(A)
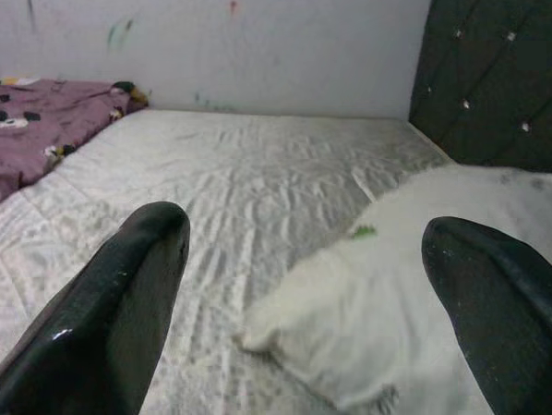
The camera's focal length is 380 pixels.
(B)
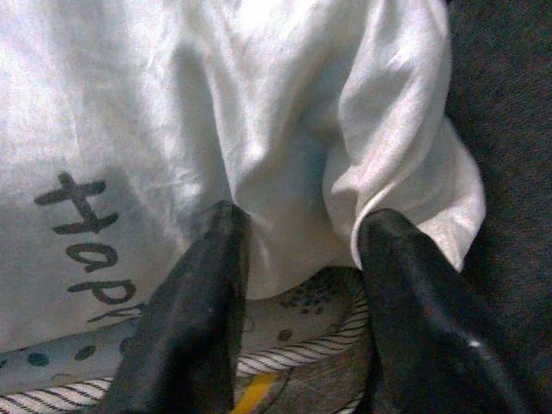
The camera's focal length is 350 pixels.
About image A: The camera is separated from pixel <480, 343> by 0.08 meters.
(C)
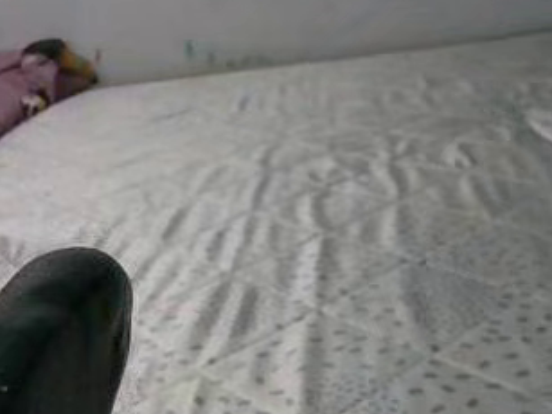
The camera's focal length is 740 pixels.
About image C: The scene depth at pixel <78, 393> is 0.08 meters.
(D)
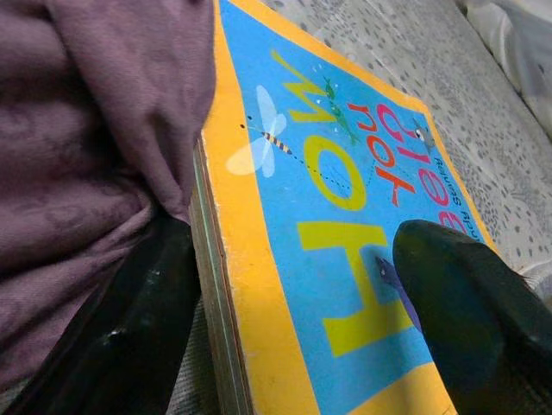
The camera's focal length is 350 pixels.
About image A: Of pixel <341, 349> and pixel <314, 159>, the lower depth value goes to pixel <341, 349>.
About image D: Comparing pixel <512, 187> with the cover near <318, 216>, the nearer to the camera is the cover near <318, 216>.
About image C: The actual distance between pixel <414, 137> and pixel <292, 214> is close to 0.24 meters.
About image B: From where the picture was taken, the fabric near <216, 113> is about 0.09 meters away.
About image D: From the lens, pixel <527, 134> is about 0.51 meters away.
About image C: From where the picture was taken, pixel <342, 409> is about 0.39 meters away.
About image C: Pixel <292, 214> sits 0.67 meters from the camera.
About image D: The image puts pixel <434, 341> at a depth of 0.08 meters.
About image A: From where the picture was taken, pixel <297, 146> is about 1.15 meters away.
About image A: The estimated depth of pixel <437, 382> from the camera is 0.30 meters.
